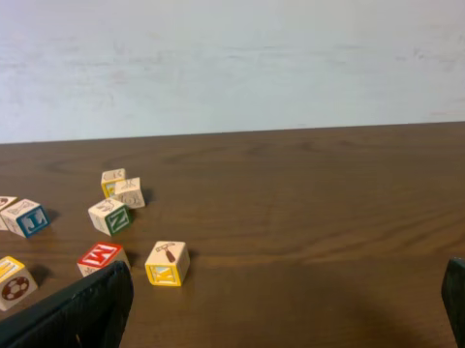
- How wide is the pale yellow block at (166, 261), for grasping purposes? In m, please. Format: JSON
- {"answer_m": 0.042}
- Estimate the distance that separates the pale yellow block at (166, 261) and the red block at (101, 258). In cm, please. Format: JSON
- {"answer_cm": 6.2}
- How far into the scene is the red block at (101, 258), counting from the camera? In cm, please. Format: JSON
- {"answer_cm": 29.1}
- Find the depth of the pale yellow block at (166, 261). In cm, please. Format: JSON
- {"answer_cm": 28.9}
